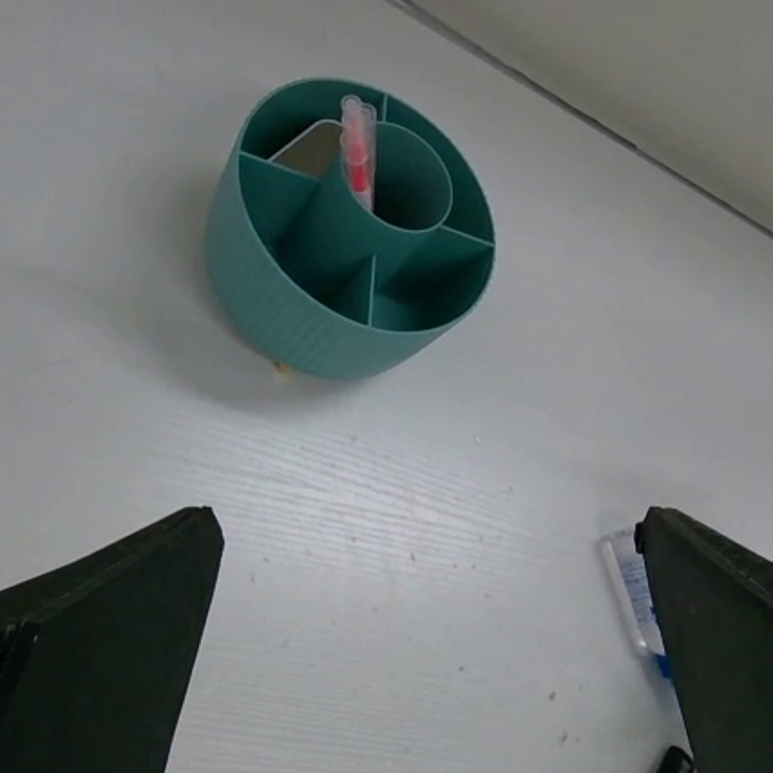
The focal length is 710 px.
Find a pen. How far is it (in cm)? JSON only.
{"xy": [359, 145], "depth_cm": 31.8}
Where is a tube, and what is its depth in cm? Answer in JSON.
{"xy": [632, 589], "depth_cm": 50.1}
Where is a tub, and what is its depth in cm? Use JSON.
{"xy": [348, 236], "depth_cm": 35.5}
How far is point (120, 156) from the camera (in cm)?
40.1
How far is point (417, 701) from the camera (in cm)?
40.8
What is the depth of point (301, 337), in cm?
36.4
